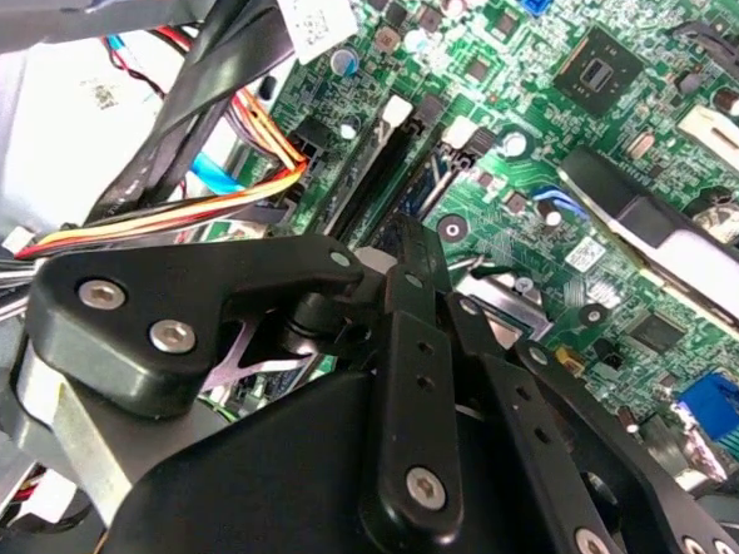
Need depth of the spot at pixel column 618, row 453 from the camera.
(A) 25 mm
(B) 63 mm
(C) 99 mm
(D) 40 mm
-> (C) 99 mm
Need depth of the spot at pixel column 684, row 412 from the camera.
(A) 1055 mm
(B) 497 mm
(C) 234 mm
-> (C) 234 mm
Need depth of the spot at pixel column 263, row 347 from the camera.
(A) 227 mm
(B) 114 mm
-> (B) 114 mm
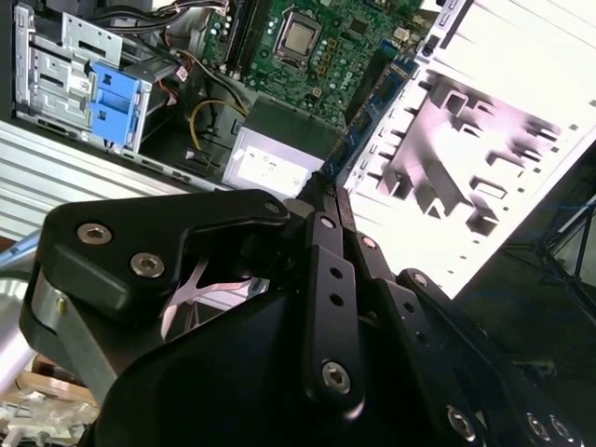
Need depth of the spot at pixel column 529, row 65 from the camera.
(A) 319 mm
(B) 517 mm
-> (B) 517 mm
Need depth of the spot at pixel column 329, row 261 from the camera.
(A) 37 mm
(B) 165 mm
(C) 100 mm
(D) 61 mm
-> (C) 100 mm
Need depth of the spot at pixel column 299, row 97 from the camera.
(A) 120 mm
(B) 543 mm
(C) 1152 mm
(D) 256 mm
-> (B) 543 mm
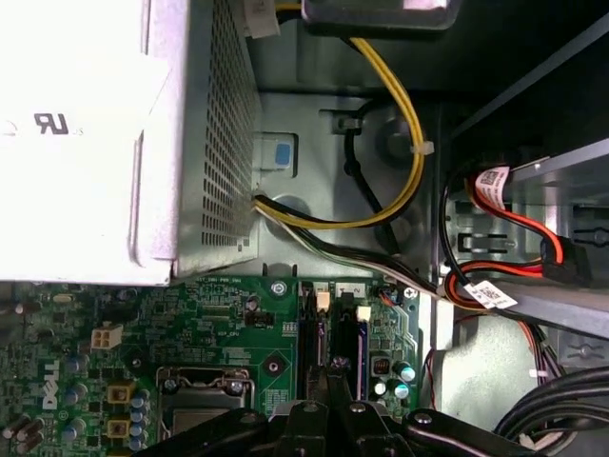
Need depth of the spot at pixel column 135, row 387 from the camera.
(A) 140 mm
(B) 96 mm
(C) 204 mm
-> (C) 204 mm
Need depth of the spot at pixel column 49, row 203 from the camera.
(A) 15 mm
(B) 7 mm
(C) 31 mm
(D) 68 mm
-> (D) 68 mm
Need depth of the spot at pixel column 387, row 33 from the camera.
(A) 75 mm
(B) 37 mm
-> (A) 75 mm
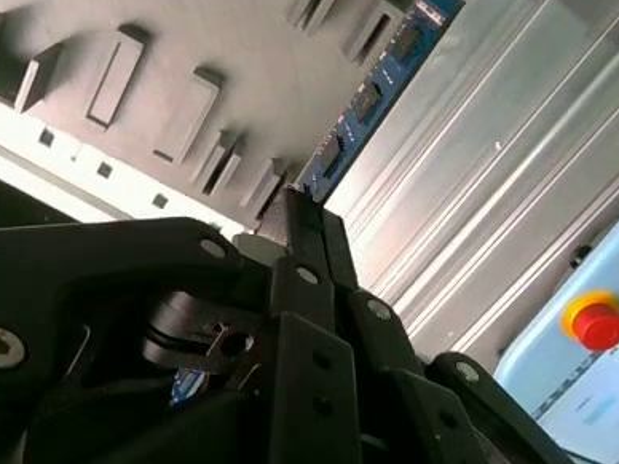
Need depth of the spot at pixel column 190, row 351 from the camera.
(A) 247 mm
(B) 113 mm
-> (B) 113 mm
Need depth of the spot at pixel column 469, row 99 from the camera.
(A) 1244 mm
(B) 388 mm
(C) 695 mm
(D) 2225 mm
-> (B) 388 mm
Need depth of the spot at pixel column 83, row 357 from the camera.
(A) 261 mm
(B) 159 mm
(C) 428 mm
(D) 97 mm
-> (D) 97 mm
